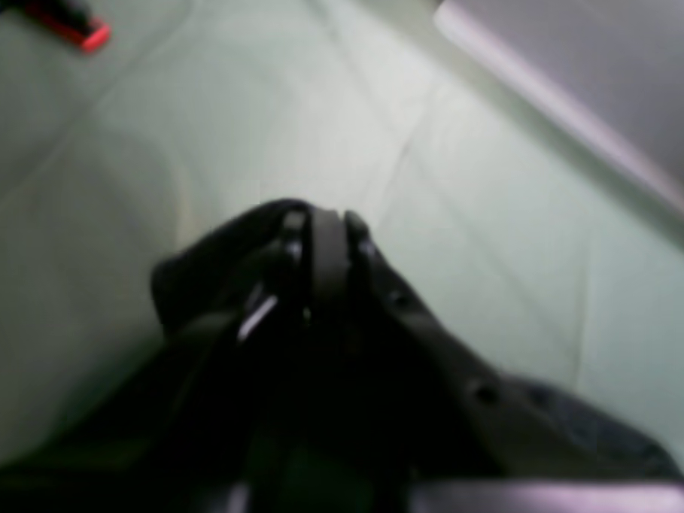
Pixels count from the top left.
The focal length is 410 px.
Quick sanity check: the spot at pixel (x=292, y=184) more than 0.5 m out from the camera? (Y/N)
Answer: N
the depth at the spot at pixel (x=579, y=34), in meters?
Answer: 0.54 m
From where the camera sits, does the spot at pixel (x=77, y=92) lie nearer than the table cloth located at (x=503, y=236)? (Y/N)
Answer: Y
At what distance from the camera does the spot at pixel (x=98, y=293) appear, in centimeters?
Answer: 26 cm
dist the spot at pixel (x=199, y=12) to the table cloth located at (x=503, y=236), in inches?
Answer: 15 in
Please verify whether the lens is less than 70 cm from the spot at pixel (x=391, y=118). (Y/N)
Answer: Y
